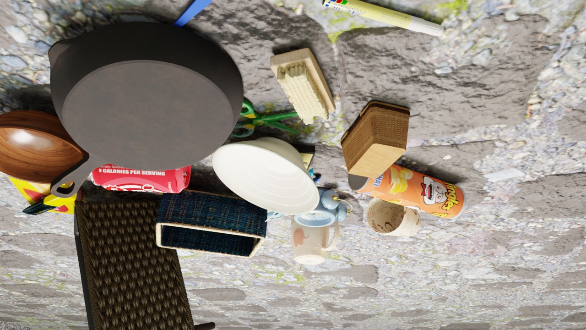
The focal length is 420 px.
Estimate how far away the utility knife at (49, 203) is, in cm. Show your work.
Edge pixels: (23, 213), (76, 195)
True size across the view: about 10.4 cm
Size in the image = sqrt((76 - 23)^2 + (213 - 195)^2) = 56 px
Distance from the camera = focal length * true size / size in the image = 420 * 10.4 / 56 = 78.0 cm
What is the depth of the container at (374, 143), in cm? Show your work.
Edge pixels: (374, 100), (374, 177)
True size across the view: about 11.0 cm
Size in the image = 177 - 100 = 77 px
Distance from the camera = focal length * true size / size in the image = 420 * 11.0 / 77 = 60.0 cm
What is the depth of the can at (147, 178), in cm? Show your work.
Edge pixels: (91, 177), (189, 180)
True size across the view: about 15.8 cm
Size in the image = sqrt((189 - 91)^2 + (180 - 177)^2) = 98 px
Distance from the camera = focal length * true size / size in the image = 420 * 15.8 / 98 = 67.7 cm
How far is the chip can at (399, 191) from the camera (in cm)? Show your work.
Edge pixels: (349, 174), (464, 209)
True size across the view: about 20.5 cm
Size in the image = sqrt((464 - 349)^2 + (209 - 174)^2) = 120 px
Distance from the camera = focal length * true size / size in the image = 420 * 20.5 / 120 = 71.8 cm
